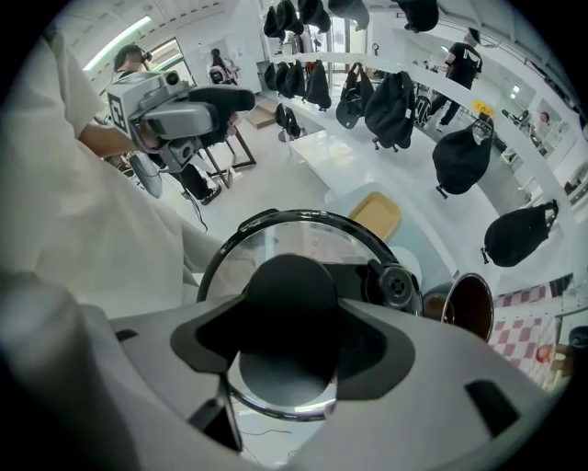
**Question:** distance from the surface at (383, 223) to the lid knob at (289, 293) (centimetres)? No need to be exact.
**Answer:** approximately 39 centimetres

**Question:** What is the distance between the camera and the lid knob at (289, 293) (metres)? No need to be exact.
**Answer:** approximately 0.09 metres

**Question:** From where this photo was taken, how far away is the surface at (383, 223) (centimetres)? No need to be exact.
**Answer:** approximately 36 centimetres

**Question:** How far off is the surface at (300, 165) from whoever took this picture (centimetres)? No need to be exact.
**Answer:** approximately 142 centimetres

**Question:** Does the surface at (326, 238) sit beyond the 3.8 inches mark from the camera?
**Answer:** yes

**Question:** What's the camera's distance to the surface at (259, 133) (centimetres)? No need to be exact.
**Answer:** approximately 181 centimetres

